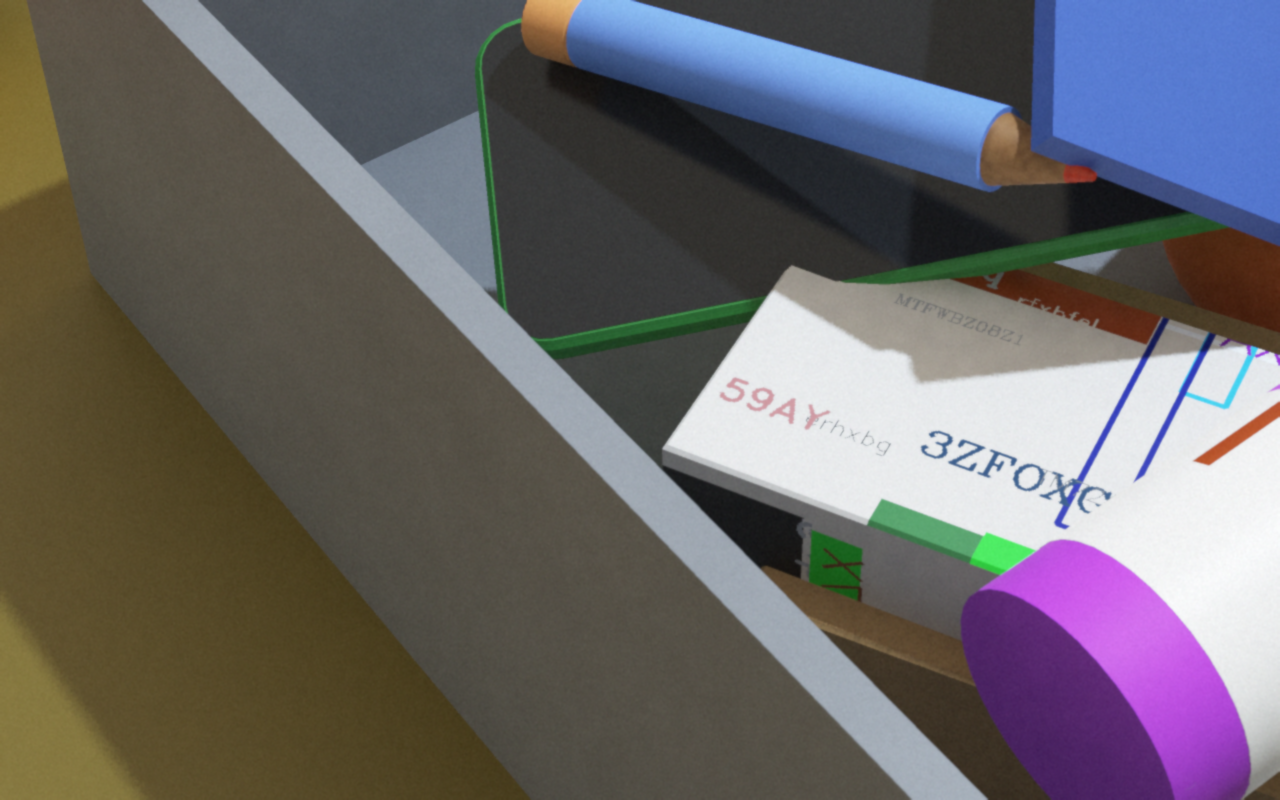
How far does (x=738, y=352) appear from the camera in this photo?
48.1 cm

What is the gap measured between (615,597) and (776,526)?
0.07 metres

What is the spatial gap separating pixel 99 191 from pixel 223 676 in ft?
0.38

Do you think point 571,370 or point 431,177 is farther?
point 431,177

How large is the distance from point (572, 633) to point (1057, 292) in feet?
0.41

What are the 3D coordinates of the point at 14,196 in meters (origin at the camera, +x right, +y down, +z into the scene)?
(-0.152, -0.050, 0.615)

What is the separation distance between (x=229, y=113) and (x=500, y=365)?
0.09m

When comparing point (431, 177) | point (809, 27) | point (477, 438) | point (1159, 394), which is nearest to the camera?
point (477, 438)

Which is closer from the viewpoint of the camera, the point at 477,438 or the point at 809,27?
the point at 477,438

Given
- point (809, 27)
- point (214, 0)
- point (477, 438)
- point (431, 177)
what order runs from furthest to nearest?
point (431, 177), point (214, 0), point (809, 27), point (477, 438)

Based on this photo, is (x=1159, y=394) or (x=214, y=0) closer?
(x=1159, y=394)

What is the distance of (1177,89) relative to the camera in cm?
46.1

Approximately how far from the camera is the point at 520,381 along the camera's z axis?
403 mm

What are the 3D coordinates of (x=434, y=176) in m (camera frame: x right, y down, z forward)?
(-0.050, -0.054, 0.614)

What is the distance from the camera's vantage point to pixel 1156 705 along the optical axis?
37.4cm

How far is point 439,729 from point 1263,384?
0.17 m

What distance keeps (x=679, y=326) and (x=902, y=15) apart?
3.09 inches

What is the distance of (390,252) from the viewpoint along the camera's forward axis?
0.42 meters

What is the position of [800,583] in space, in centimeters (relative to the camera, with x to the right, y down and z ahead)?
(3.0, 3.4, 47.1)

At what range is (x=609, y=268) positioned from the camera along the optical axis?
0.51 metres

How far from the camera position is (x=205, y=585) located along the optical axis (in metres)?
0.53

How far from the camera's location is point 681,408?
559 millimetres

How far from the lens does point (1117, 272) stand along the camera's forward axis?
58.7cm
